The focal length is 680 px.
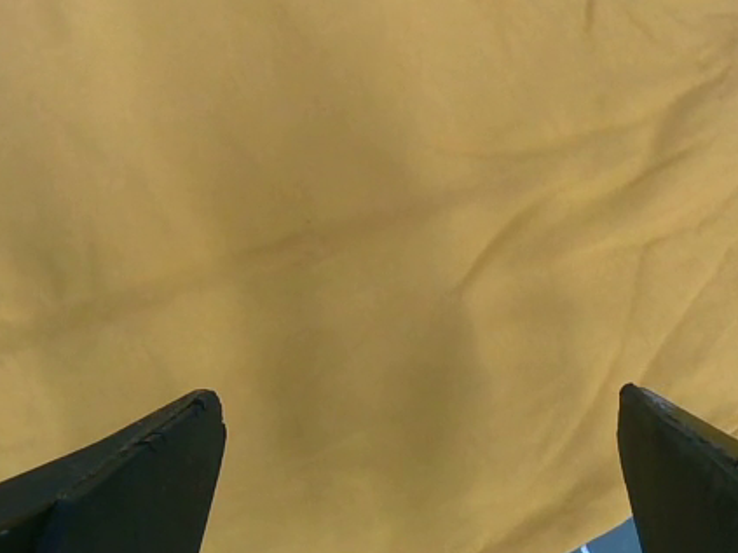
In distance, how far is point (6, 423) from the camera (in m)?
0.177

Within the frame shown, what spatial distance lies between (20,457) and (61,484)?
0.325 feet

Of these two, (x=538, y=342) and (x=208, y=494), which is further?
(x=538, y=342)

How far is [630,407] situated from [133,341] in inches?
4.89

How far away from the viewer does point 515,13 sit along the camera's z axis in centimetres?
19.3

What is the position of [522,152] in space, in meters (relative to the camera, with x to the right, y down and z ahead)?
(0.044, -0.035, 0.193)

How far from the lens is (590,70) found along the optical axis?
19.5 cm

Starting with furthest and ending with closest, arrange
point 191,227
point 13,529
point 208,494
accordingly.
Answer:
point 191,227, point 208,494, point 13,529

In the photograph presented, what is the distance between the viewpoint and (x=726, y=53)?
0.654 ft

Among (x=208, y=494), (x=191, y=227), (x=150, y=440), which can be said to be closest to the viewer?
(x=150, y=440)

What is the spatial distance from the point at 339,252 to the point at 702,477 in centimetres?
11.2

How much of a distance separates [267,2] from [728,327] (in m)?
0.161

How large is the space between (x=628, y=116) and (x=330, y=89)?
86mm

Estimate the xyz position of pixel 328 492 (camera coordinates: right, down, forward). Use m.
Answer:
(-0.011, 0.060, 0.186)

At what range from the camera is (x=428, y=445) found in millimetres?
189

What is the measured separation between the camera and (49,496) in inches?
3.49

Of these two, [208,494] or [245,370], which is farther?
[245,370]

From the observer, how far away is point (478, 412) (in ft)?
0.625

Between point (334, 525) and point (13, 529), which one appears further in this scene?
point (334, 525)

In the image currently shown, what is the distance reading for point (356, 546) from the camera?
0.186 m

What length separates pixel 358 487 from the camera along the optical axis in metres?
0.187

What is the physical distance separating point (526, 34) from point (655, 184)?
5.7 centimetres

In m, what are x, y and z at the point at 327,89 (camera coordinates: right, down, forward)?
(-0.011, -0.050, 0.187)
